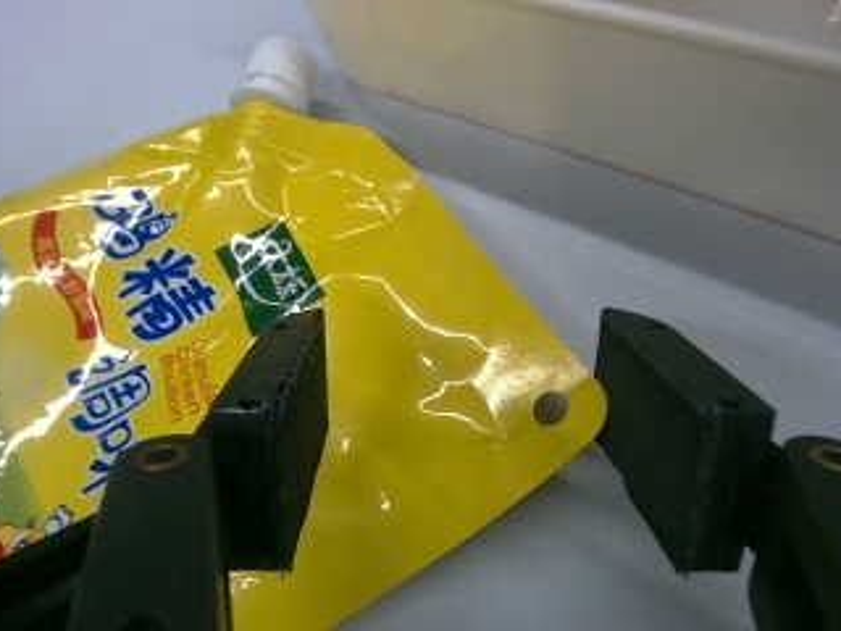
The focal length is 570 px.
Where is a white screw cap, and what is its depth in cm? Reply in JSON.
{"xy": [277, 69], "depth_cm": 15.7}
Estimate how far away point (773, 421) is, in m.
0.067
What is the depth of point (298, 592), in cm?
10.1
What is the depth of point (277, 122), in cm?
15.4
